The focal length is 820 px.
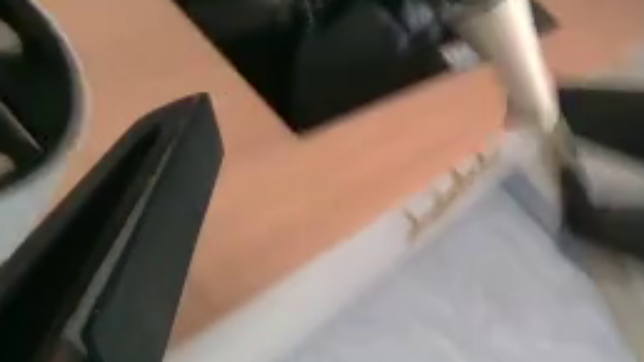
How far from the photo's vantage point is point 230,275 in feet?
1.844

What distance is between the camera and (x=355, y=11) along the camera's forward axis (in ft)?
2.903

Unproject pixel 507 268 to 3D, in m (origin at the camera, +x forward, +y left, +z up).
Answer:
(2.023, -0.478, -0.223)

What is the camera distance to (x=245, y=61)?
0.727 m

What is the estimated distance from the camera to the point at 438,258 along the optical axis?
1931mm

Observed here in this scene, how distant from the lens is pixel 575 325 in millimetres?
1956

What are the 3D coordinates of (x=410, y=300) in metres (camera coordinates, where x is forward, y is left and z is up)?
(1.834, -0.208, -0.271)

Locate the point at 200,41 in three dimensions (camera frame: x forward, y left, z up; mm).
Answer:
(709, 98, 119)

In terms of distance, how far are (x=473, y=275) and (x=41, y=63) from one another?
1756 mm

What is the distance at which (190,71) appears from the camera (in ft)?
2.216

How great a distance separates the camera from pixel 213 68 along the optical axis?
0.693 meters

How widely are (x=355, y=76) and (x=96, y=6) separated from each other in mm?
255

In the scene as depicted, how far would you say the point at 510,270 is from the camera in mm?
2021

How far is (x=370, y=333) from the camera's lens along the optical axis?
67.91 inches
